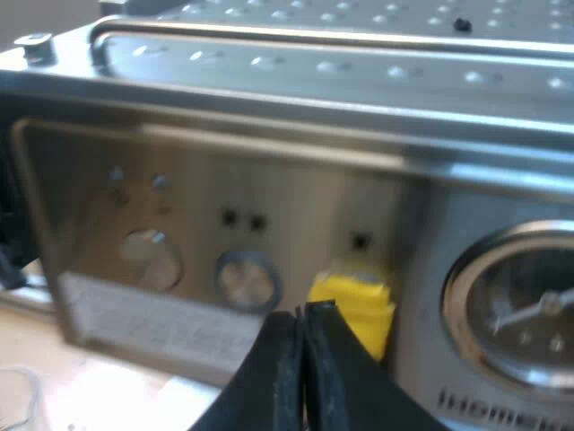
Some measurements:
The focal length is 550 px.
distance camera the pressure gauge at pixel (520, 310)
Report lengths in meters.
roughly 0.127 meters
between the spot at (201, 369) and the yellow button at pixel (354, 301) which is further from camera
the spot at (201, 369)
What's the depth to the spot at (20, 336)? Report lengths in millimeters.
roughly 532 millimeters
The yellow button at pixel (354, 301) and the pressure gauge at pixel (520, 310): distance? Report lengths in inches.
roughly 1.5 inches
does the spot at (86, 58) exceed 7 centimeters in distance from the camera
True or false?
true
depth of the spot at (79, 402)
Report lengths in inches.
roughly 18.2 inches
